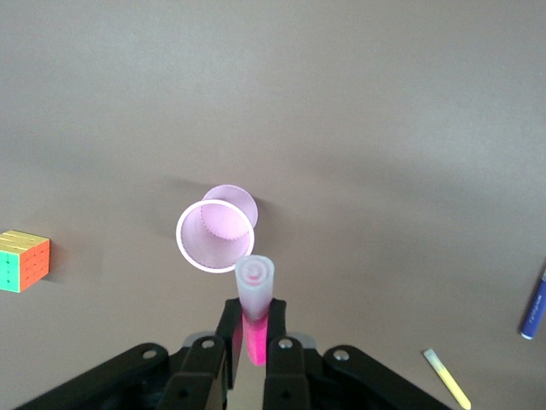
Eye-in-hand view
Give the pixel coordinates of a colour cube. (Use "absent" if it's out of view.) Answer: (24, 260)
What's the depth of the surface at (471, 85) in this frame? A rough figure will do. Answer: 42 cm
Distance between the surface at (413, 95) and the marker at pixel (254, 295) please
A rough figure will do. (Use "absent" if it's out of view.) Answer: 38 cm
